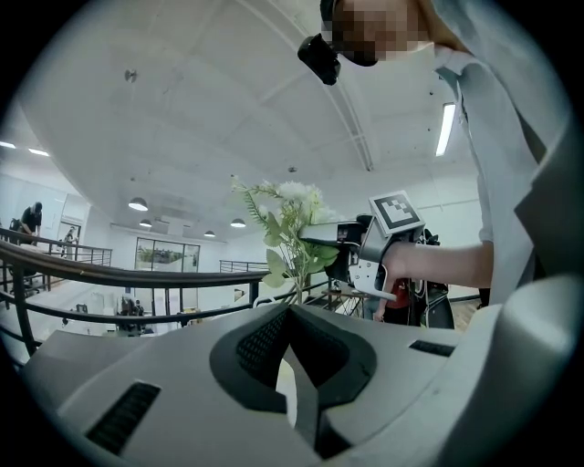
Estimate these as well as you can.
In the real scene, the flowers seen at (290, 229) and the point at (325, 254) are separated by 0.08 meters, point to point.
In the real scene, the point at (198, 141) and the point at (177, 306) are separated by 7.41 meters, point to point.
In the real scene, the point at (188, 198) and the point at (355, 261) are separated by 6.07 meters, point to point.
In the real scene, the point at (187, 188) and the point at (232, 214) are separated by 2.19 meters, point to point.
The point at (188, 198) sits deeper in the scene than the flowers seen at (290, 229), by 4.21 meters.
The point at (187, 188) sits 3.90 meters from the camera.
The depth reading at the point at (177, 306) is 5.25 meters.
